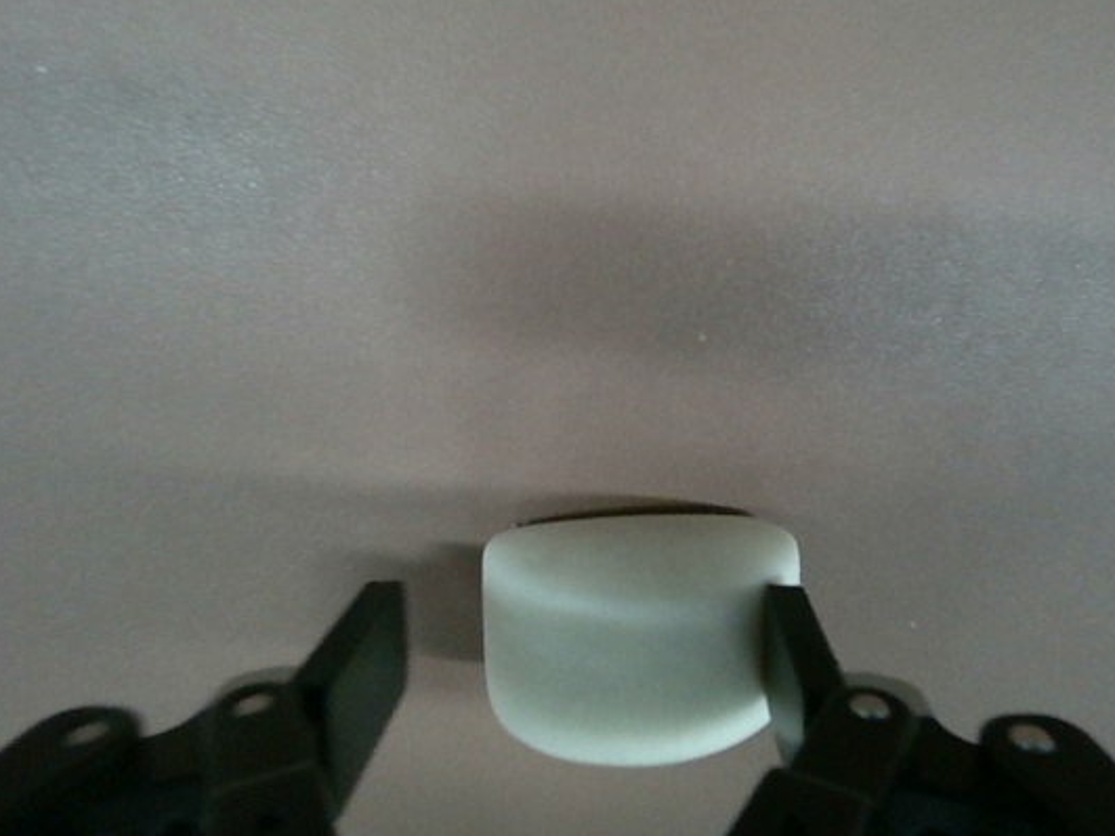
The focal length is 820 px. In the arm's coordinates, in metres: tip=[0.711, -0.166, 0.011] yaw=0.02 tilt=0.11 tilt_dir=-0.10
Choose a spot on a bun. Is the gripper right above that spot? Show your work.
Bun: at (630, 639)
Going straight down, the gripper lands at: (581, 648)
Error right in the picture ≈ 0.008 m
Error up in the picture ≈ 0.012 m
Picture right, in the arm's axes = (cos(yaw), sin(yaw)) = (cos(0.02), sin(0.02)) = (1.000, 0.020)
Picture up, in the arm's axes = (-sin(yaw), cos(yaw)) = (-0.020, 1.000)
Move = error right * picture right + error up * picture up = 0.008 * (1.000, 0.020) + 0.012 * (-0.020, 1.000) = (0.008, 0.012) m
Target = tip + move = (0.711, -0.166) + (0.008, 0.012) = (0.719, -0.154) m
Length of the move = sqrt(0.008^2 + 0.012^2) = 0.014 m
Lined up (within 0.02 m)? 0.014 < 0.02, so yes
